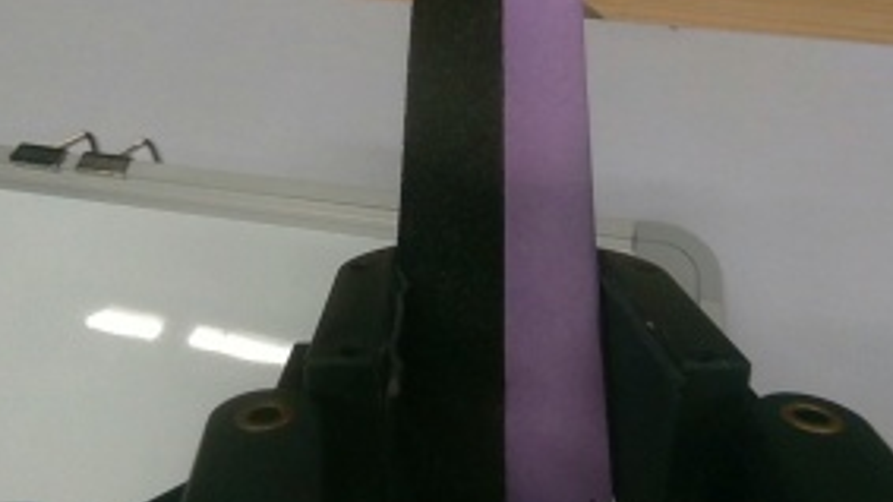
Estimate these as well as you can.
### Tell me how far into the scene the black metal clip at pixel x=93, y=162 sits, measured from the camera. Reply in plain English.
In this image, the depth of the black metal clip at pixel x=93, y=162 is roughly 23.3 cm.

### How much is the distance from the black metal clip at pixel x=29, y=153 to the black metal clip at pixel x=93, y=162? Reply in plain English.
Taking depth into account, the black metal clip at pixel x=29, y=153 and the black metal clip at pixel x=93, y=162 are 2.5 cm apart.

